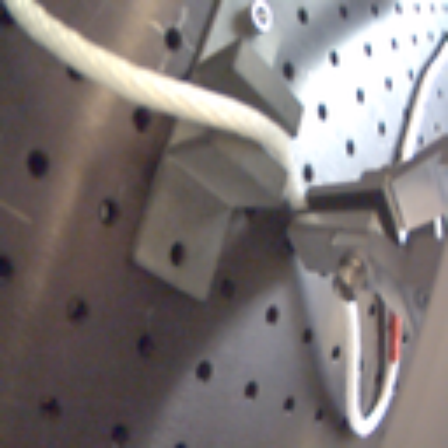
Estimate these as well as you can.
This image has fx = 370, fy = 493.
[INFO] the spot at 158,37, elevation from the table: 0.0 centimetres.
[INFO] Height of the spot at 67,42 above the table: 1.9 centimetres.
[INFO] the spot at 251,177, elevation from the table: 2.8 centimetres.
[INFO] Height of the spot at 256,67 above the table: 2.8 centimetres.
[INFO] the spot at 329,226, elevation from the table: 3.2 centimetres.
